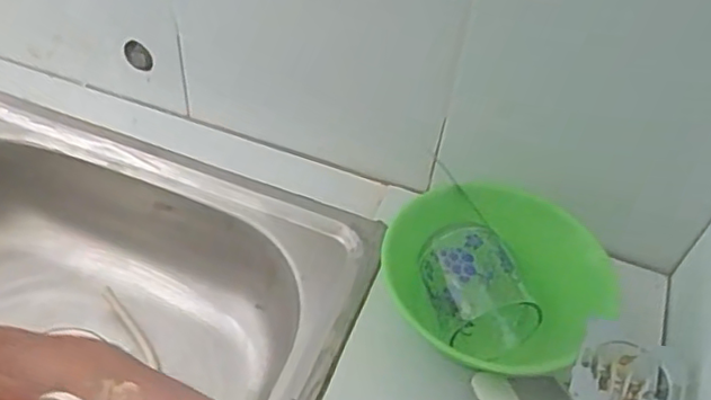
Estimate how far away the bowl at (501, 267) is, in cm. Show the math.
Edge pixels: (386, 281), (617, 281)
Real size ≈ 17.7 cm
Size in the image = 617 − 386 = 231 px
Focal length ≈ 680 px
Distance from the camera = focal length × real size / size in the image = 680 × 17.7 / 231 = 52.1 cm
